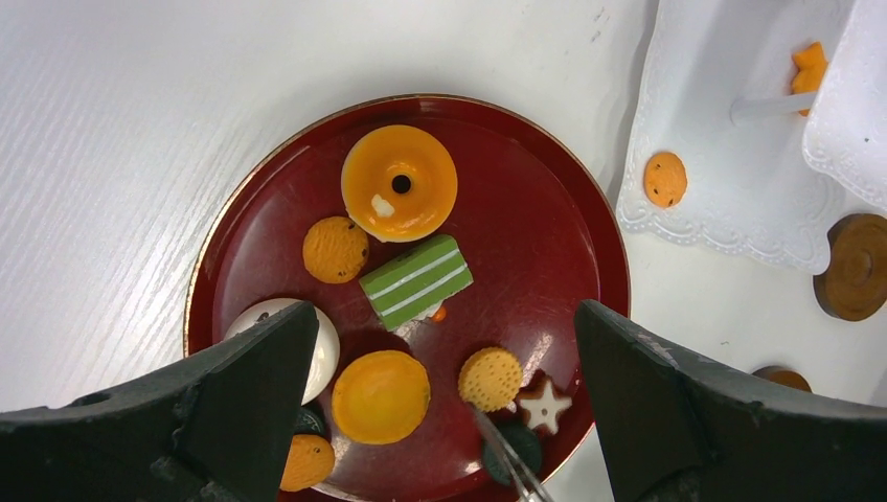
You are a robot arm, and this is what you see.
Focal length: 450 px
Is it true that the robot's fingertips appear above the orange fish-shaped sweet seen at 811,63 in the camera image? No.
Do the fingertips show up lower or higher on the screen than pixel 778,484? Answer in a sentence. In the picture, the fingertips appear higher than pixel 778,484.
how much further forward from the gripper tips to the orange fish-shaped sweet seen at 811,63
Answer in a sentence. The approach depth from the fingertips to the orange fish-shaped sweet seen at 811,63 is about 0.289m.
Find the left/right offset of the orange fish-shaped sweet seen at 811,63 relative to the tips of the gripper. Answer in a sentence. In the left-right direction, the orange fish-shaped sweet seen at 811,63 is displaced from the claw by 0.316m right.
